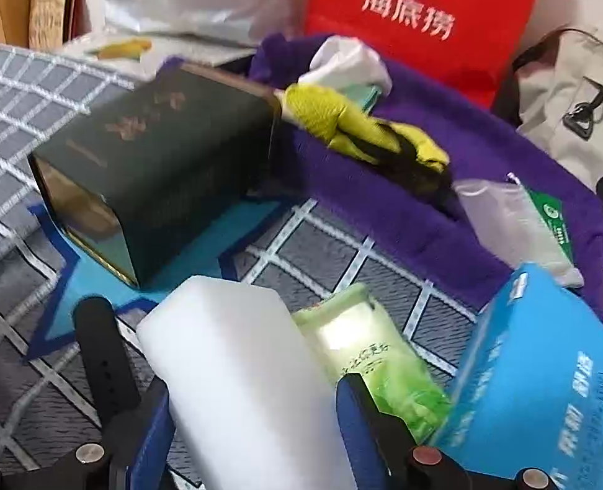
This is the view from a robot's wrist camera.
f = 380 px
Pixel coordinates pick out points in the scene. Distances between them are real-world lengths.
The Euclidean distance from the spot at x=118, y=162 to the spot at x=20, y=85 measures 10.7 inches.
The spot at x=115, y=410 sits 5.2 inches from the camera.
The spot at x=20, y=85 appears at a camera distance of 11.1 inches.
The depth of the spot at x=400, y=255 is 8.7 inches.
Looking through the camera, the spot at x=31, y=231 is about 7.1 inches away.
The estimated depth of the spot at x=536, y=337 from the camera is 5.3 inches.
